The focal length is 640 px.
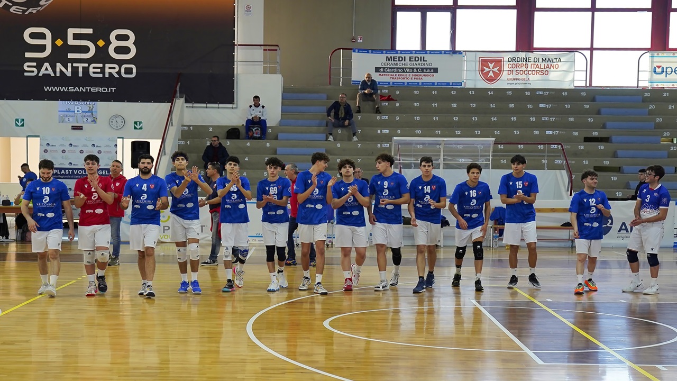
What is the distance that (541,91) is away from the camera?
78.7 feet

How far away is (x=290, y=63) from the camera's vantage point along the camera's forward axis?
27.1 meters

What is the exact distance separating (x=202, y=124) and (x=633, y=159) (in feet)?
47.7

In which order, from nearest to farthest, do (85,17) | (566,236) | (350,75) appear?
(566,236) < (85,17) < (350,75)

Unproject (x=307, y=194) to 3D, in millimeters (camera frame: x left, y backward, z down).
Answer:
(468, -9734, 60)

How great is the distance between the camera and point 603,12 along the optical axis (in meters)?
28.4

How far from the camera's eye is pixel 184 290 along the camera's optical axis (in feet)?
32.6

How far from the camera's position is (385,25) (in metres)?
27.4

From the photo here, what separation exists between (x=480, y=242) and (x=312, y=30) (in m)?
18.6

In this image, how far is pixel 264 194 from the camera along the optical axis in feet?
32.3

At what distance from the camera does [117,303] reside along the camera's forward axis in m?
9.11

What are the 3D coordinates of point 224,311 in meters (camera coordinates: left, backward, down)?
(1.53, -8.64, 1.63)

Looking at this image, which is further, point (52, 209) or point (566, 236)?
point (566, 236)

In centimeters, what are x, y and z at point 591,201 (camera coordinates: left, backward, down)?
(-412, -1046, 19)

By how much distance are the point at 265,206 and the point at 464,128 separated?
1329 centimetres

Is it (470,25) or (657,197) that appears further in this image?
(470,25)

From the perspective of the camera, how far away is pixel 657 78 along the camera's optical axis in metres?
24.8

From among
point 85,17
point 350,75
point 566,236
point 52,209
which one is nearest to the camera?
point 52,209

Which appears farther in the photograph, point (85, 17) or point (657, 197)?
point (85, 17)

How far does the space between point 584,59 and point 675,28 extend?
4.34 metres

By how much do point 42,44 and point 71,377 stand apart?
18.9 m

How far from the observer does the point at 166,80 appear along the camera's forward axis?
22.1 meters

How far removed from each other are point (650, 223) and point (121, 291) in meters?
8.53
